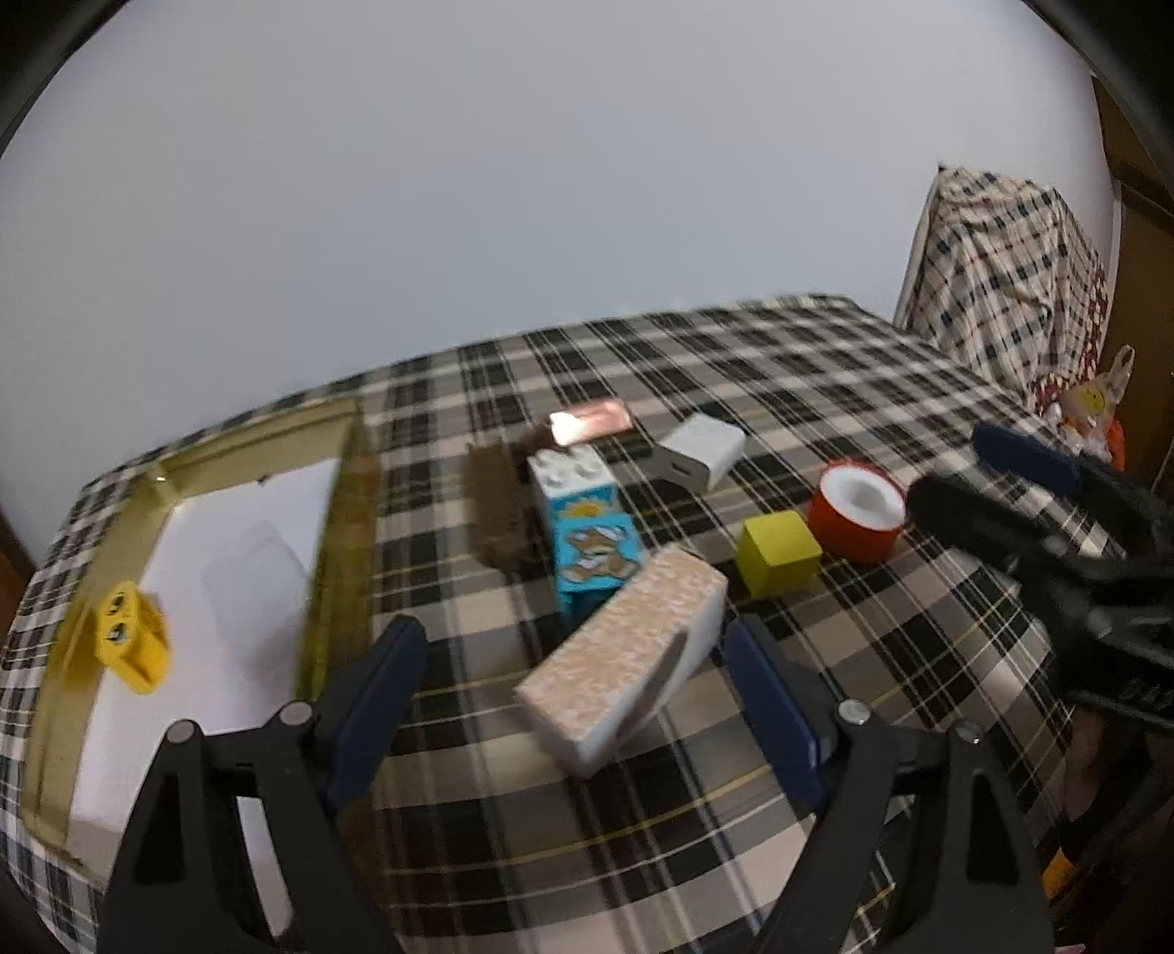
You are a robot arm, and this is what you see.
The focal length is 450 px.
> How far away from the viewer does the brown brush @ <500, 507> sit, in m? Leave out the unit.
0.216
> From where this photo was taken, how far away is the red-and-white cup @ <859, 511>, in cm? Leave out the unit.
17.9
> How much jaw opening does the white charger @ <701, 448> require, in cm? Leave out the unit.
3.8
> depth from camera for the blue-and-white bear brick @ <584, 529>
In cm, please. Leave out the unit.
17.4
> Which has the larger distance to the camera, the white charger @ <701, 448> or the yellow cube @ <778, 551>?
white charger
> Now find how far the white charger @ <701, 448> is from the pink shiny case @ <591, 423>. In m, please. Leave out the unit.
0.066
